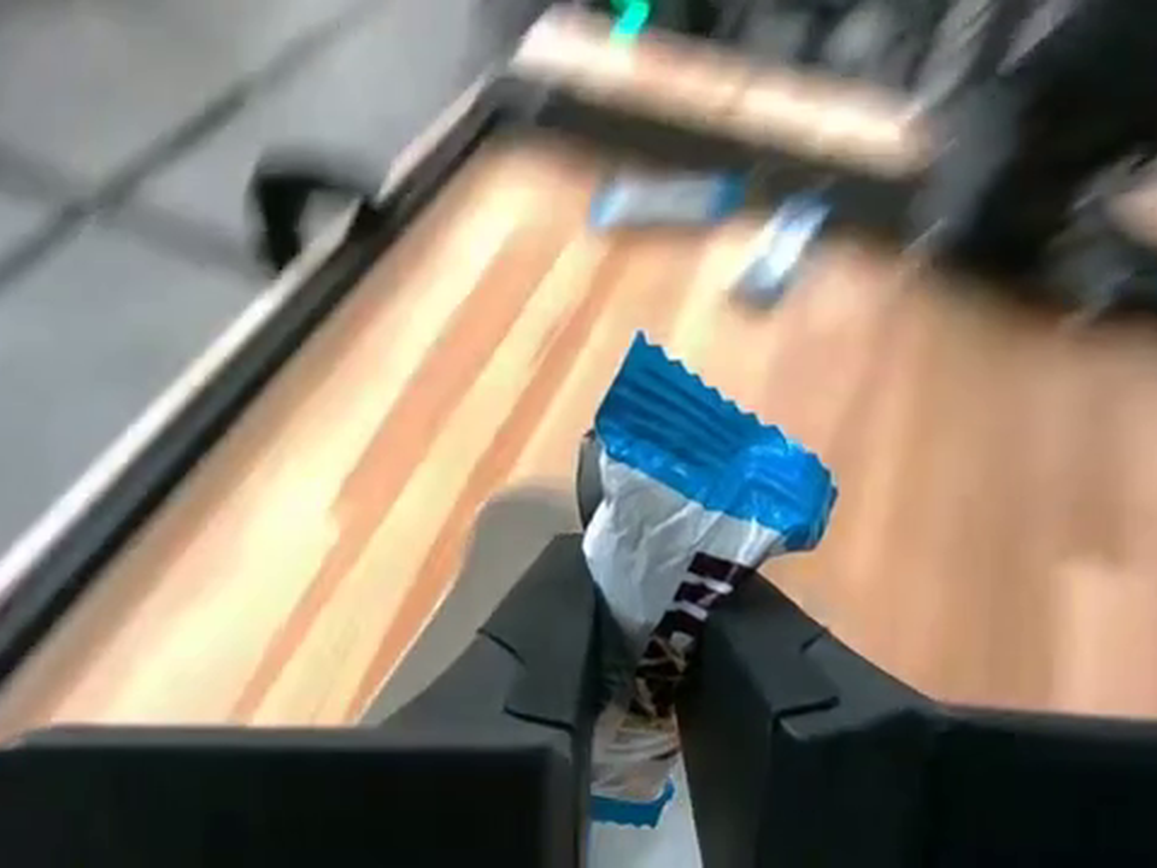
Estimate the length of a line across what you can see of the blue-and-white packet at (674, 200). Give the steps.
Real span ≈ 10.6 cm
Opposite edges: (591, 204), (742, 197)
Apparent span = √((742 − 591)² + (204 − 197)²) = 151 px
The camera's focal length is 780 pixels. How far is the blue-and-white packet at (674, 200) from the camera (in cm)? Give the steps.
Distance from the camera = focal length × real span ÷ apparent span = 780 × 10.6 ÷ 151 = 54.8 cm
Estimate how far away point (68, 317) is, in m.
1.66
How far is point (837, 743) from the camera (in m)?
0.06
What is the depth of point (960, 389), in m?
0.44
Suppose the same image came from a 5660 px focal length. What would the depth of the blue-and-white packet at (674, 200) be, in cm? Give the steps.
Distance from the camera = focal length × real span ÷ apparent span = 5660 × 10.6 ÷ 151 = 397.3 cm
